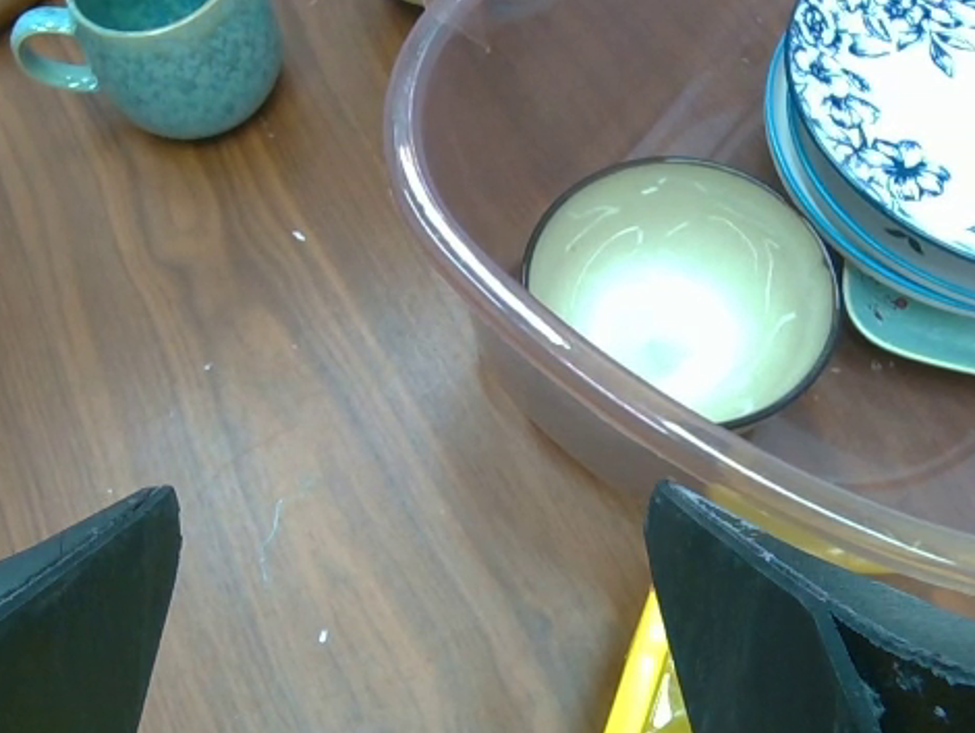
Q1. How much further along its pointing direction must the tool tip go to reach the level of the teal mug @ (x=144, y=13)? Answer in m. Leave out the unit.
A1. 0.384

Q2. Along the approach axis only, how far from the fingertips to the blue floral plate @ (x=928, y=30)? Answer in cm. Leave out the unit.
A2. 28.6

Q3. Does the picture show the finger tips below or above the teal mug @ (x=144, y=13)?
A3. below

